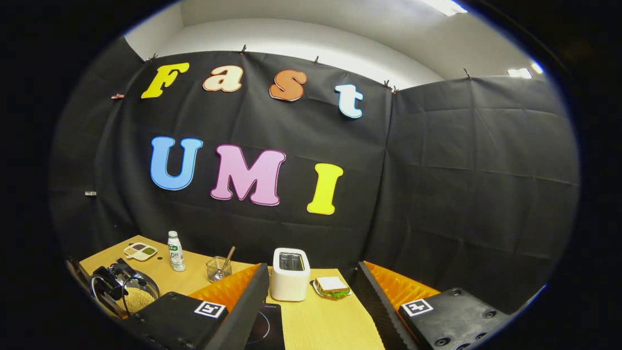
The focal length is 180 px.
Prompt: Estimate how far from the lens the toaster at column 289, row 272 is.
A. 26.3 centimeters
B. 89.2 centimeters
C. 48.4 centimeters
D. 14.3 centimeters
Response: C.

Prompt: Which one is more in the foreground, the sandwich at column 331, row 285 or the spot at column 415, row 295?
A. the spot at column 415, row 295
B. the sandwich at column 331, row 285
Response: A.

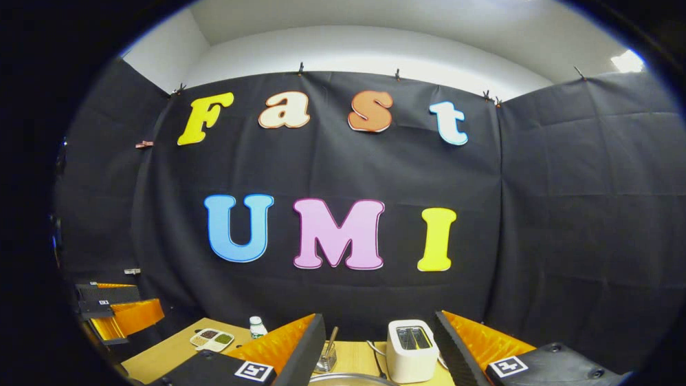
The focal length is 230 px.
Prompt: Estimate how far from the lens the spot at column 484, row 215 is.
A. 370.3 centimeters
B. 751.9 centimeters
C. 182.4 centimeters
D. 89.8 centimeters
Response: D.

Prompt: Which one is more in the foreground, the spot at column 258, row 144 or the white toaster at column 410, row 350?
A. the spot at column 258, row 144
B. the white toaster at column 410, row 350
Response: B.

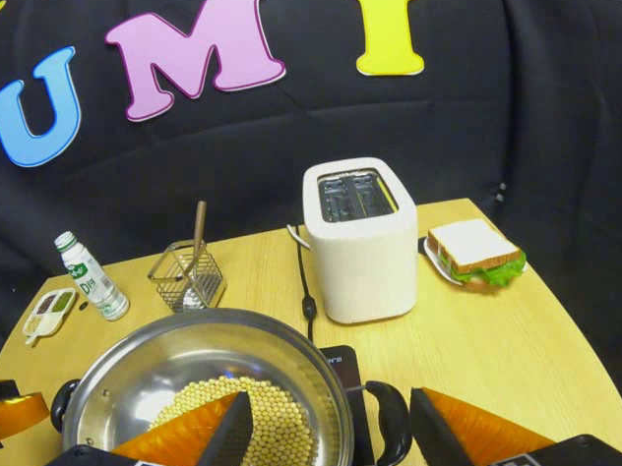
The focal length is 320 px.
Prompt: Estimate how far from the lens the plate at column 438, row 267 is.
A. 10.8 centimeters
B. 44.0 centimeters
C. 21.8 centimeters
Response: B.

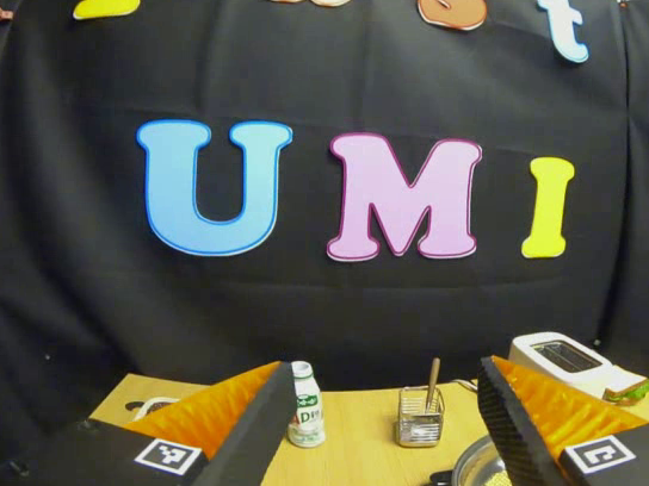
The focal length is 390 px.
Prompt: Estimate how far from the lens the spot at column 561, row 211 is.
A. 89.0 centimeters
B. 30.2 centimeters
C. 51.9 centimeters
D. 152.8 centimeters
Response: A.

